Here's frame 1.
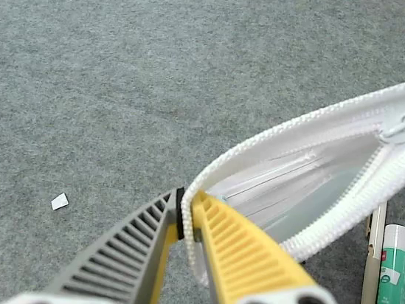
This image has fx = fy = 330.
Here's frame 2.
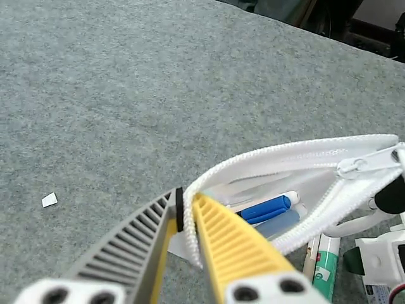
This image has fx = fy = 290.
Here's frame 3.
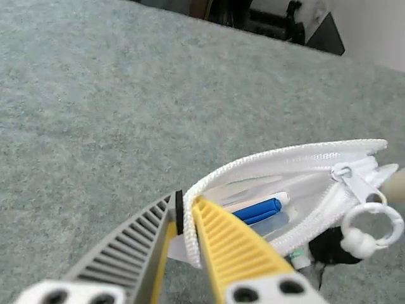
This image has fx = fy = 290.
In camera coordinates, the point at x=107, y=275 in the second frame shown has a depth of 0.082m.
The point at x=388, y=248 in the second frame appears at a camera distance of 0.221m.
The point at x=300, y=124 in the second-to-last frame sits 0.395m from the camera.
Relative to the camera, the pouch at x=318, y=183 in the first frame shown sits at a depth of 0.151m.
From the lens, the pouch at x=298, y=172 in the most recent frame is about 0.174m away.
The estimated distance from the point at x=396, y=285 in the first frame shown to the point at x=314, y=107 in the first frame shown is 0.188m.
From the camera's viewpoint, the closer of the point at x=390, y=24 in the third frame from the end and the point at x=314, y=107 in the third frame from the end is the point at x=314, y=107 in the third frame from the end.
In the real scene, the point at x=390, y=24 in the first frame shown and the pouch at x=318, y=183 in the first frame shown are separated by 0.384m, point to point.
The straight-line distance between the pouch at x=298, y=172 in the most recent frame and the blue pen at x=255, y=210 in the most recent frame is 0.035m.
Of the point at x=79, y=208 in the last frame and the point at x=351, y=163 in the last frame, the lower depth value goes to the point at x=351, y=163 in the last frame.
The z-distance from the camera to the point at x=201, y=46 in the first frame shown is 0.409m.
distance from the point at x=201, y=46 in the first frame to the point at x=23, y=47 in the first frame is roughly 0.217m
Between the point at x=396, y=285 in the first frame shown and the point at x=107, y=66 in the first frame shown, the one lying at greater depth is the point at x=107, y=66 in the first frame shown.
